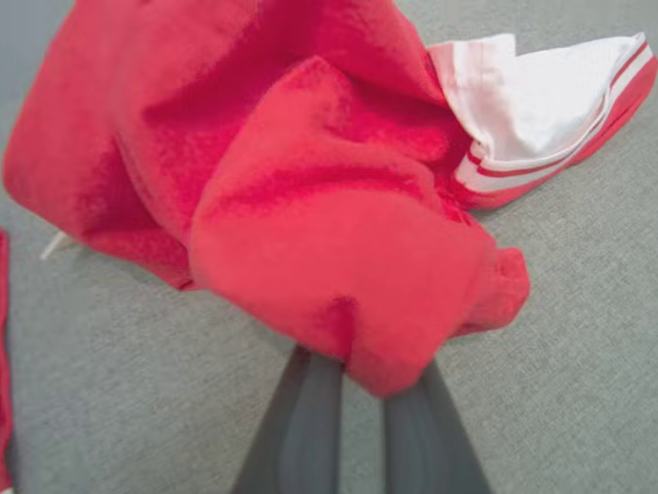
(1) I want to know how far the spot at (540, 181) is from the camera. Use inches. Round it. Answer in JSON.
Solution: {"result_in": 6}
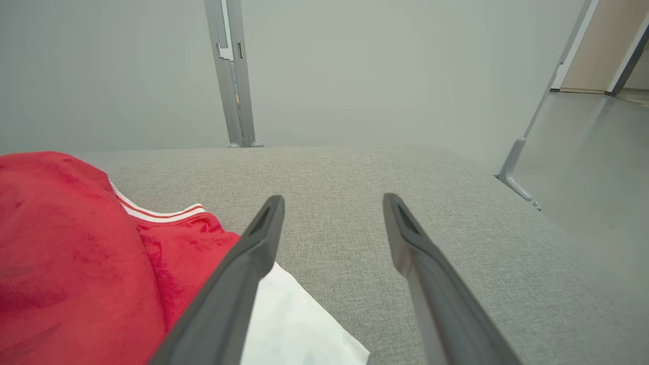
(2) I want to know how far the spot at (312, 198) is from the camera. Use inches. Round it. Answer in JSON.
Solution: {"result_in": 12}
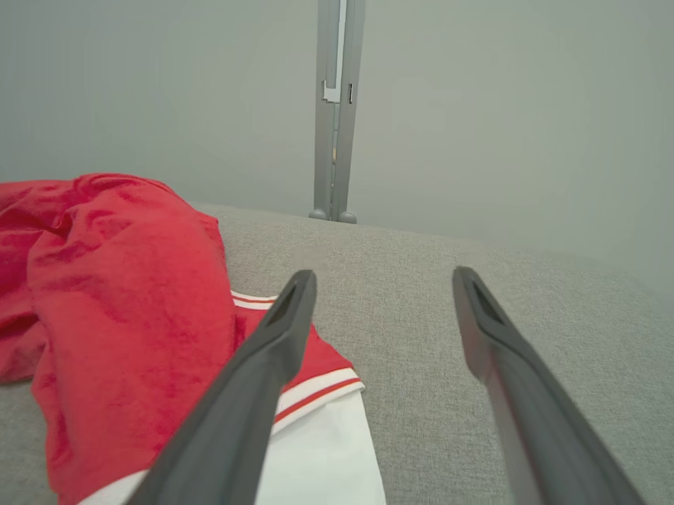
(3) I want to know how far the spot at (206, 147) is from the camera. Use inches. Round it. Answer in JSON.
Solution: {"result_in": 30}
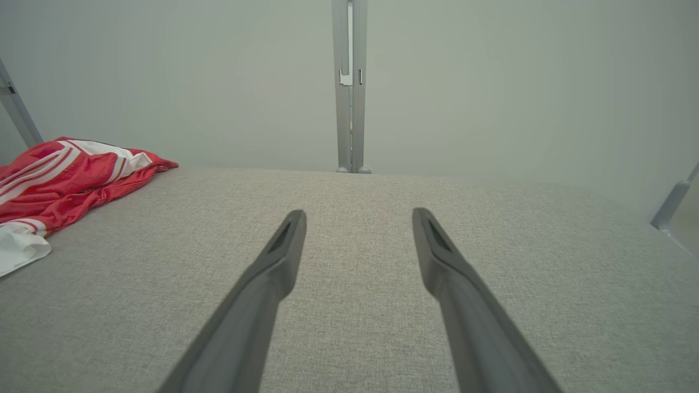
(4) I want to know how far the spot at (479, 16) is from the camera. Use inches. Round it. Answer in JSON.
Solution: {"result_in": 23}
